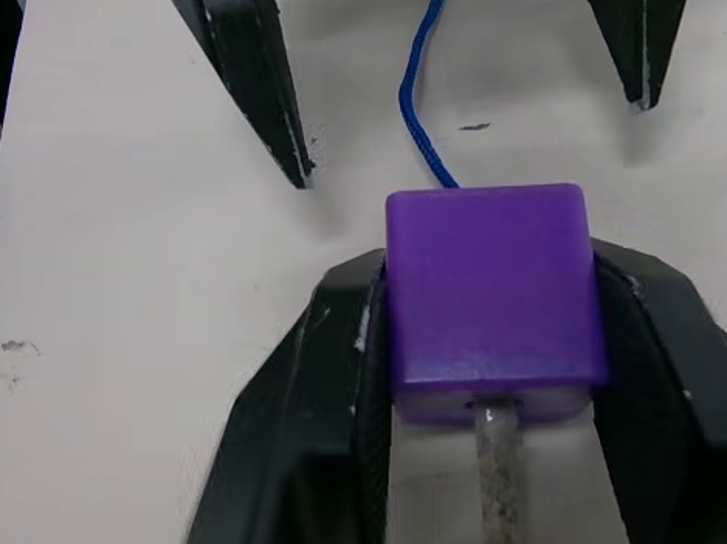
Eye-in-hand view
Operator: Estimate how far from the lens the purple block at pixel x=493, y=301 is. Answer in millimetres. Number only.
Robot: 81
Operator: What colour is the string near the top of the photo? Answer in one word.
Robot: Blue
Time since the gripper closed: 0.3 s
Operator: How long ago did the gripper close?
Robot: 0.3 s ago
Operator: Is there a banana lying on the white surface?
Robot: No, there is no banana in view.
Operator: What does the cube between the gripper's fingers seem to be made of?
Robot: It seems to be made of smooth plastic.
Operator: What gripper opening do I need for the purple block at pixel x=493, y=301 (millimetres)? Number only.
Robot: 28
